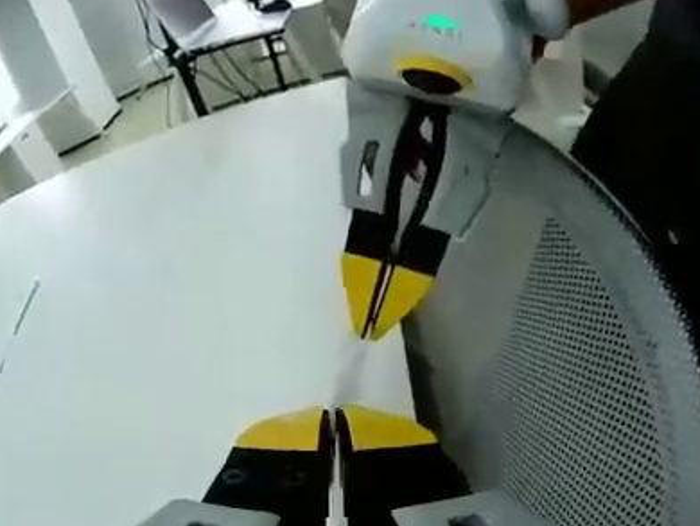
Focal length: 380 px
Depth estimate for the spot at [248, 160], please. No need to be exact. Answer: 58 centimeters.
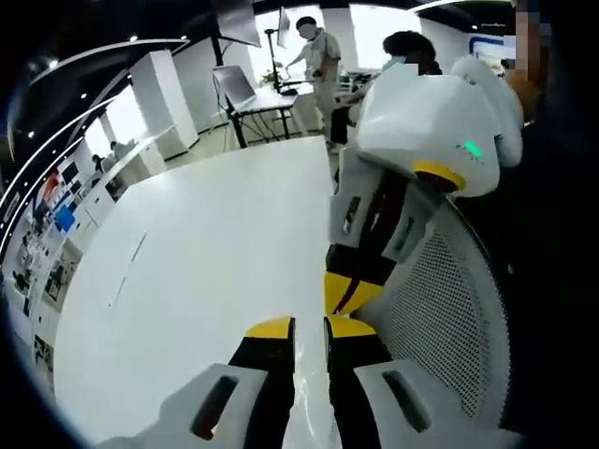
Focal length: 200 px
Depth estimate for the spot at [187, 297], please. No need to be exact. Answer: 31 centimeters.
